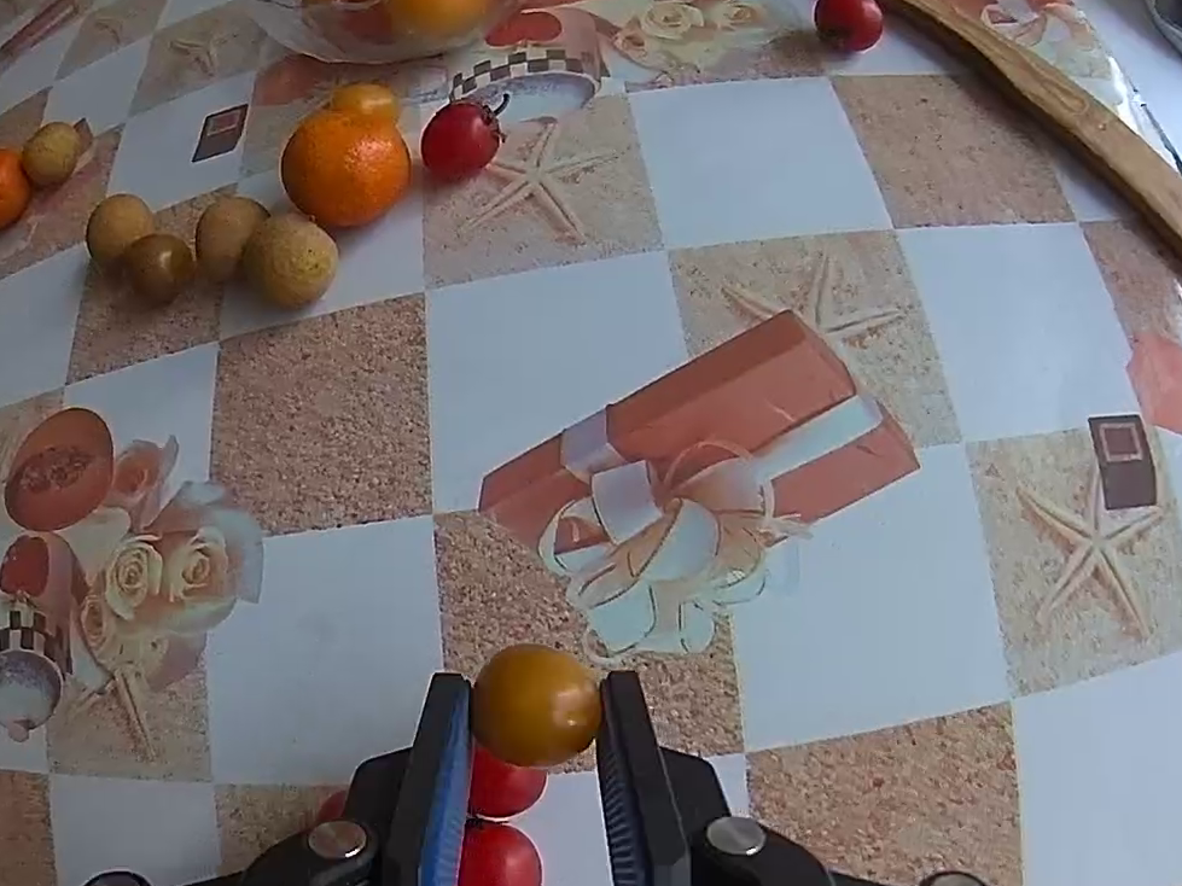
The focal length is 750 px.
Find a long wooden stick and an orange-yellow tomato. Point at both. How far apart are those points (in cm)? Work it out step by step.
Long wooden stick: at (1075, 115), depth ~ 16.2 cm
Orange-yellow tomato: at (537, 703), depth ~ 10.9 cm
Difference in the image plane ~ 23.0 cm
Depth difference = 16.2 - 10.9 = 5.3 cm
Distance = sqrt(difference in the image plane**2 + depth difference**2) = sqrt(23.0**2 + 5.3**2) = 23.6 cm
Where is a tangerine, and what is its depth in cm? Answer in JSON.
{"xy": [343, 163], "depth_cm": 17.8}
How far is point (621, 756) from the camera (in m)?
0.09
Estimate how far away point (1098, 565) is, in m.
0.14
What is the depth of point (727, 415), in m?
0.17
